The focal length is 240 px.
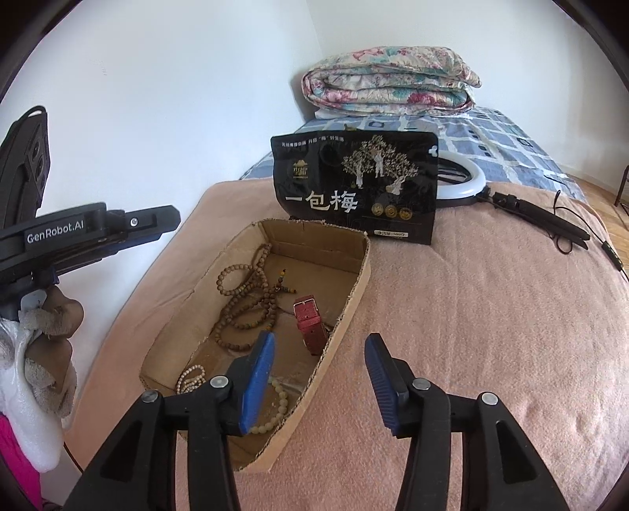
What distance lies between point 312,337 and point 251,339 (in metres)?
0.10

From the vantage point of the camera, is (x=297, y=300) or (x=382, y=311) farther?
(x=382, y=311)

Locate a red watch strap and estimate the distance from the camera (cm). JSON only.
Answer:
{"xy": [311, 324], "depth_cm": 20.3}

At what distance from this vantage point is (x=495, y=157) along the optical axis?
0.47 m

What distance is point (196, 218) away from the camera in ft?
1.66

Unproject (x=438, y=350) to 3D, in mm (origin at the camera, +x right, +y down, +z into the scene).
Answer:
(123, 78, 214)

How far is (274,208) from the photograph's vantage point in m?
0.45

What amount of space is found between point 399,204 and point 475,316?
0.543ft

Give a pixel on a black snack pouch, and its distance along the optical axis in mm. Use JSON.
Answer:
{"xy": [358, 188], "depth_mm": 307}

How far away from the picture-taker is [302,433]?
190mm

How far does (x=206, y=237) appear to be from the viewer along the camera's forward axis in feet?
1.45

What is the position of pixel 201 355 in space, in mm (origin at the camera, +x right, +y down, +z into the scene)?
(-142, 102, 265)

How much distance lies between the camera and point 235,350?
0.860 feet

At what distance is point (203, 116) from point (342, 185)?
1.568ft

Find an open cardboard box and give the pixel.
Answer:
[353,283]

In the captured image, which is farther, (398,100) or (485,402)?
(398,100)

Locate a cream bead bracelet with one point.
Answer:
[275,408]

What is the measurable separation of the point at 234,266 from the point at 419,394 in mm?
281

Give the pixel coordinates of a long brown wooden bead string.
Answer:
[245,302]

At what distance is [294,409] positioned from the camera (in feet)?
0.51

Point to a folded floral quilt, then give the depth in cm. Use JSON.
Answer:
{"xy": [389, 80], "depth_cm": 71.0}

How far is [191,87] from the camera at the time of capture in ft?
1.37

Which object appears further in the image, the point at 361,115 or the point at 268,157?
the point at 361,115
